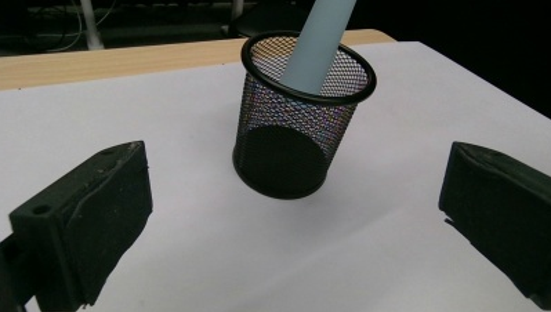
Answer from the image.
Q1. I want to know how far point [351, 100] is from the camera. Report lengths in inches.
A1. ~7 in.

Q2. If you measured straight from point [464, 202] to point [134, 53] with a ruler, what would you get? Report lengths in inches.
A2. ~16 in.

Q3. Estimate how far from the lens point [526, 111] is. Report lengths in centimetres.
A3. ~43 cm.

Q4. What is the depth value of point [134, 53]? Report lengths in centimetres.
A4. ~38 cm.

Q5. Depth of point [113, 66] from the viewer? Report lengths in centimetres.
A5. ~35 cm.

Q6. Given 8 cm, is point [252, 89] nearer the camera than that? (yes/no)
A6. No.

